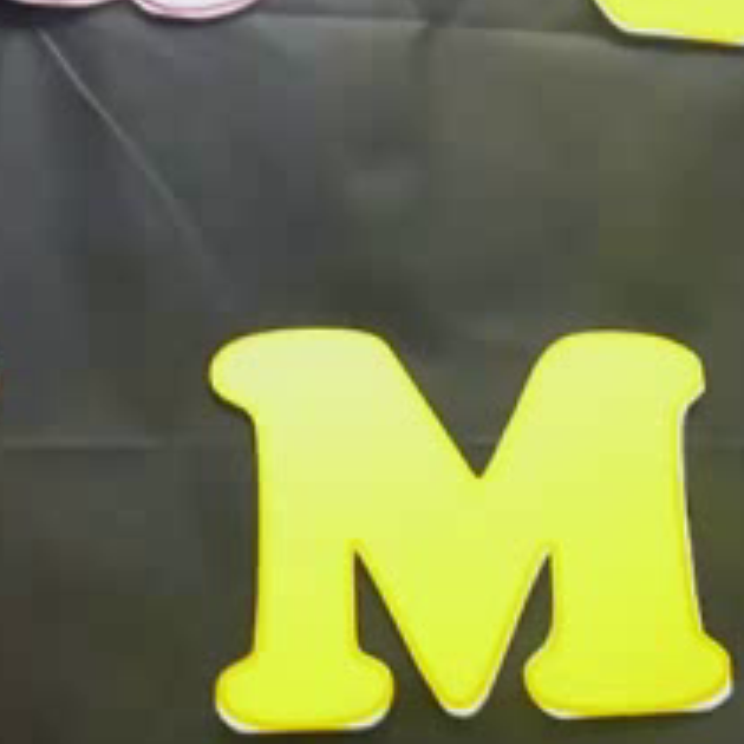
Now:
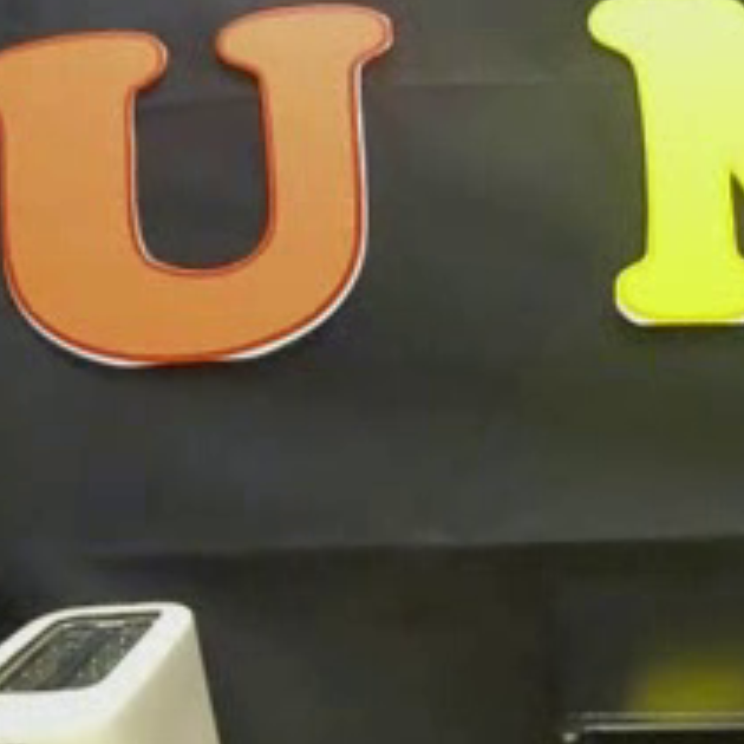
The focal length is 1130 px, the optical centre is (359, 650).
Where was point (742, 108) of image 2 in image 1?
[374, 472]
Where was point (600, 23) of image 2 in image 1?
[223, 372]
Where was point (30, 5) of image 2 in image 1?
out of view
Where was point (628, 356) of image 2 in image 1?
out of view
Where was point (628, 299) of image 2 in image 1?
[232, 703]
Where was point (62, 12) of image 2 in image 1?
out of view
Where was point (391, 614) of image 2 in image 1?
out of view
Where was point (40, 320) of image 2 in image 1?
out of view
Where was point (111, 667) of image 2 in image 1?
out of view
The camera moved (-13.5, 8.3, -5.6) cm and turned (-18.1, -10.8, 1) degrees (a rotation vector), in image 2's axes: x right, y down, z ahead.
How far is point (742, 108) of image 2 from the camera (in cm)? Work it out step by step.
In image 1: (374, 472)
Lens distortion: too large to triangulate
Estimated depth ≈ 65.7 cm
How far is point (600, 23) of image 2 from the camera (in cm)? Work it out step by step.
In image 1: (223, 372)
Lens distortion: too large to triangulate
Estimated depth ≈ 65.0 cm
